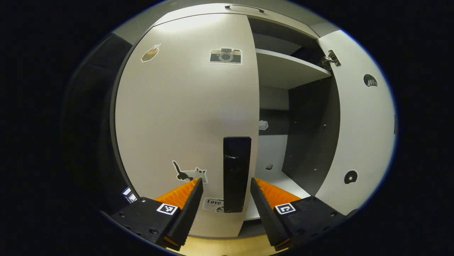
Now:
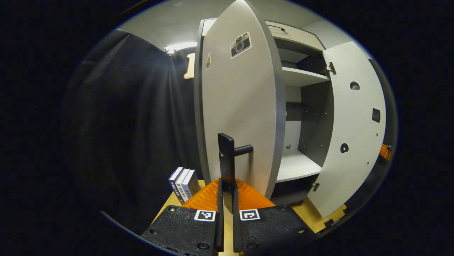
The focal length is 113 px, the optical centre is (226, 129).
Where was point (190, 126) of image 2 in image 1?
hidden
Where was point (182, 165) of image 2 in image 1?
hidden
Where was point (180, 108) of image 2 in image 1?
hidden
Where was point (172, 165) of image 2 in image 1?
hidden
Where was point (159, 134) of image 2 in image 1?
hidden
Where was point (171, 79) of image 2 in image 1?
hidden
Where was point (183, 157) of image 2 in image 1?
hidden
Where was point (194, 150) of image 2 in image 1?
hidden
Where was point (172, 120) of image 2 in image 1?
hidden
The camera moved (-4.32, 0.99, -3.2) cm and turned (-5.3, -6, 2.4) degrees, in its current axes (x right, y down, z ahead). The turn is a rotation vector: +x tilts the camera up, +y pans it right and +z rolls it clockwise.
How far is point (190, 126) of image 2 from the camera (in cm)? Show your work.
In image 1: hidden, so can't triangulate
Depth ≈ 31.4 cm
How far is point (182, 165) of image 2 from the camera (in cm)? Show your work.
In image 1: hidden, so can't triangulate
Depth ≈ 32.6 cm
